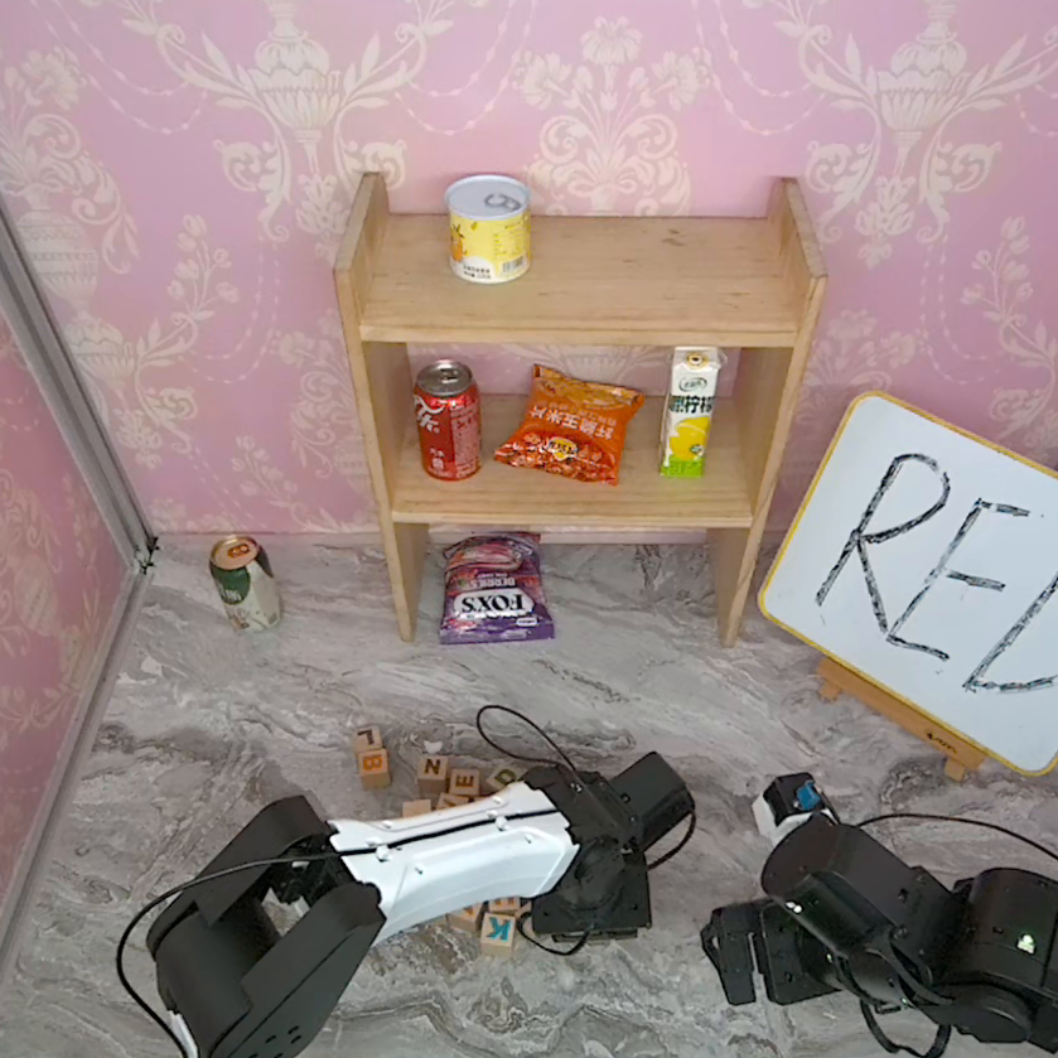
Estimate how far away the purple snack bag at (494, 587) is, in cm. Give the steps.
Edge pixels: (444, 591), (543, 583)
Actual span ≈ 12.3 cm
Apparent span = sqrt((543 - 444)^2 + (591 - 583)^2) = 99 px
Focal length ≈ 940 px
Distance = focal length * actual span / apparent span = 940 * 12.3 / 99 = 116.8 cm
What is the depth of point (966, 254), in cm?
95.7
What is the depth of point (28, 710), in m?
1.021
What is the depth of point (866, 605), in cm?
100.6
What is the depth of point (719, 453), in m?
1.004
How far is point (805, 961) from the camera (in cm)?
62.9
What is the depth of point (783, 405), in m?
0.843
